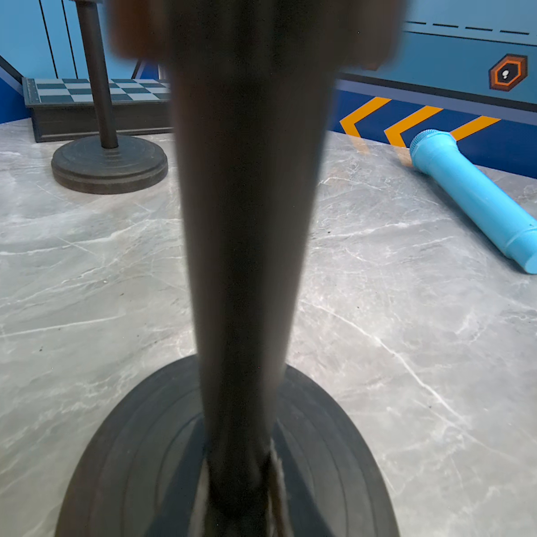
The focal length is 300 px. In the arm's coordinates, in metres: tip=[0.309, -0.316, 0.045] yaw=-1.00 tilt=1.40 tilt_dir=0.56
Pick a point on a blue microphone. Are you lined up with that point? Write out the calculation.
Blue microphone: at (483, 199)
Where the gripper would land, going straight down: (239, 433)
Offset right in the image ≈ 0.233 m
Offset up in the image ≈ 0.217 m
Image right, in the arm's axes = (cos(yaw), sin(yaw)) = (cos(-1.00), sin(-1.00)) = (0.540, -0.841)
Image up, in the arm's axes = (-sin(yaw), cos(yaw)) = (0.841, 0.540)
Move = offset right × image right + offset up × image up = 0.233 × (0.540, -0.841) + 0.217 × (0.841, 0.540) = (0.308, -0.079) m
New position = tip + move = (0.309, -0.316) + (0.308, -0.079) = (0.617, -0.395) m
Length of the move = √(0.308² + (-0.079)²) = 0.318 m
Lined up (within 0.02 m)? 0.318 ≥ 0.02, so no
